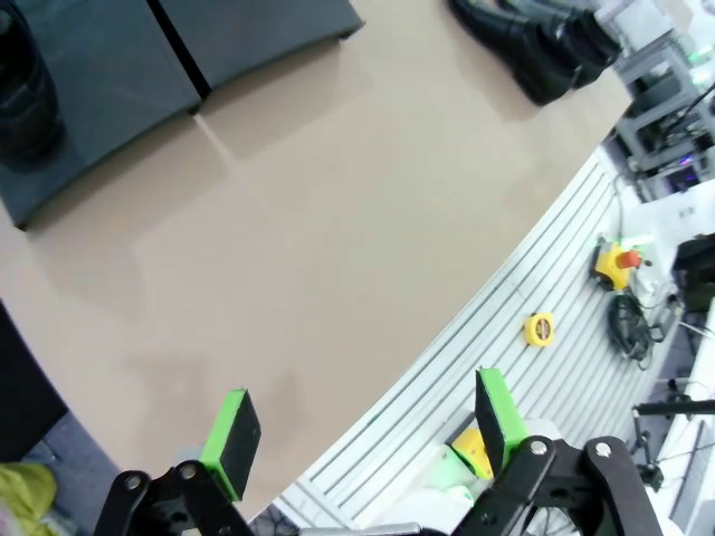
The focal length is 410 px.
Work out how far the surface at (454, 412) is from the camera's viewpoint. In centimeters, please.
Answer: 60.5 cm.
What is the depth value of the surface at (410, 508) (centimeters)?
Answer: 52.0 cm.
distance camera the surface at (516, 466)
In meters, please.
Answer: 0.092 m.
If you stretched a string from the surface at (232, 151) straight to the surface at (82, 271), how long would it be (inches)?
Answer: 8.0 in.
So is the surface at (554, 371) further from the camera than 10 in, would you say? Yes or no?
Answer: Yes.
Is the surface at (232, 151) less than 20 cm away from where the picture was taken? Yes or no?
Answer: No.
